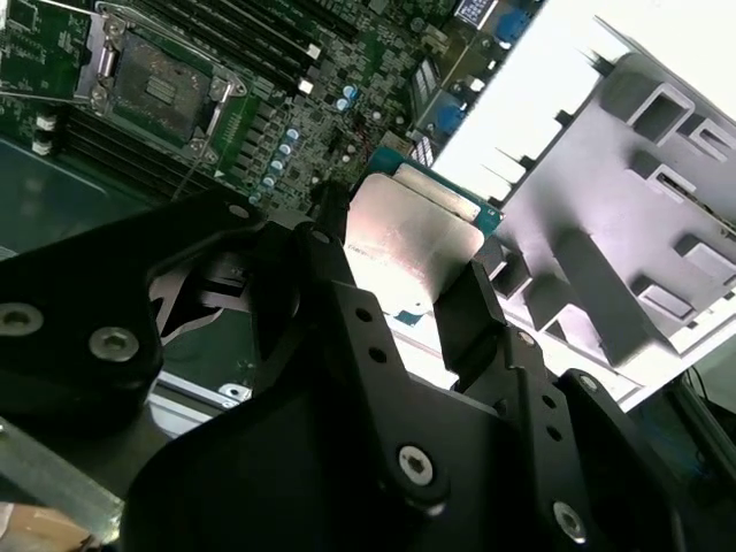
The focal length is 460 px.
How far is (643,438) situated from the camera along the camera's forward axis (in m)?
0.100

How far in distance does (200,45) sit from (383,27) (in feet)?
0.390

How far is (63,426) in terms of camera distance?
61mm

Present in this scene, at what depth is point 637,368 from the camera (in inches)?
10.30

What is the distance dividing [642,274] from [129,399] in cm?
42.4

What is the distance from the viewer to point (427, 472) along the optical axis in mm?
65

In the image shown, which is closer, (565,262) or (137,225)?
(137,225)

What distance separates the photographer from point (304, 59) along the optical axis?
29.3cm

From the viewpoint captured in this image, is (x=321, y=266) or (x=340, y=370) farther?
(x=321, y=266)

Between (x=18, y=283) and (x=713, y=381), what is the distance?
5.936 feet

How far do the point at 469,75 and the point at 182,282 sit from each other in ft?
0.518

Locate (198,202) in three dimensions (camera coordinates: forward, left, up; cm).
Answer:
(10.5, 3.9, 1.6)

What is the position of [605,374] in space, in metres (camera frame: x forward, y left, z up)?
(0.466, -0.246, -0.105)

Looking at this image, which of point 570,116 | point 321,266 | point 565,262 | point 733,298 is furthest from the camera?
point 733,298

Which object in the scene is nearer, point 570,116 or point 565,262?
point 570,116

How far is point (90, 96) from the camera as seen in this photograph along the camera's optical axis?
308mm

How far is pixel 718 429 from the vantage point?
3.693ft

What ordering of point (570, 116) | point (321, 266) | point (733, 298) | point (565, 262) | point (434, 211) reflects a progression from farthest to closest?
point (733, 298) → point (565, 262) → point (570, 116) → point (434, 211) → point (321, 266)

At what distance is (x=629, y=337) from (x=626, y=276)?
0.483 ft

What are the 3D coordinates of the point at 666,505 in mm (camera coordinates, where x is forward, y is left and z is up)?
(83, -56, -43)

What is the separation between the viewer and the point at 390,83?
0.992 ft

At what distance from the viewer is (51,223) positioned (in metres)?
0.297

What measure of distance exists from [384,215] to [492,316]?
0.044 m
